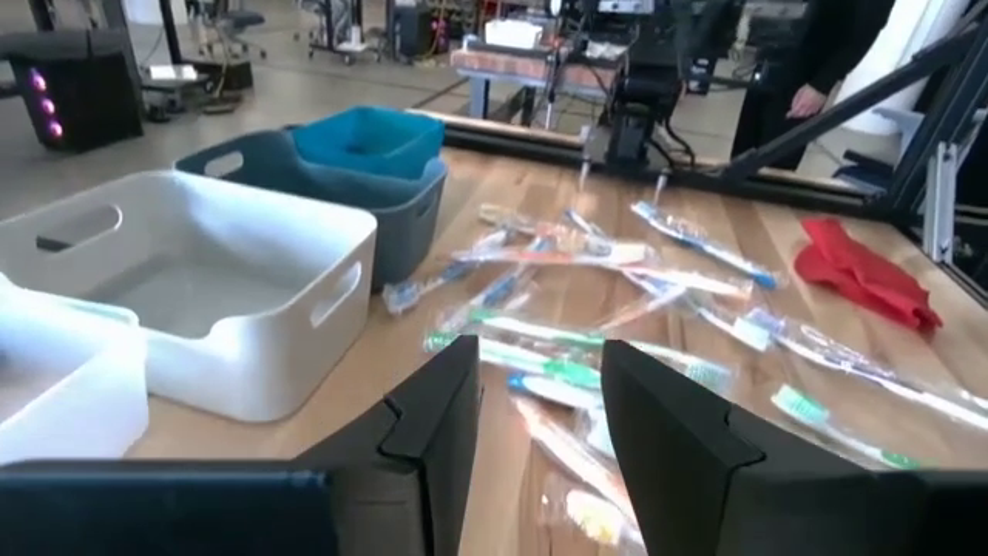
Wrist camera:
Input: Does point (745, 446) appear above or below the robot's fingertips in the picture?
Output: below
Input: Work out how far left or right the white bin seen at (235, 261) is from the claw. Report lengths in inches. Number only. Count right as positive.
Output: -9
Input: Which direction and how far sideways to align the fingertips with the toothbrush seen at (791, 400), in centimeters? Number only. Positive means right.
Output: +19
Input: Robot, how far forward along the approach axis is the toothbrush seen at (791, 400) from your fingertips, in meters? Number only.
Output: 0.19
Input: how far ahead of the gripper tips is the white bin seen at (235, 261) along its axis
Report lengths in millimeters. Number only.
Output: 287
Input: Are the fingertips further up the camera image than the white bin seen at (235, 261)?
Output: no
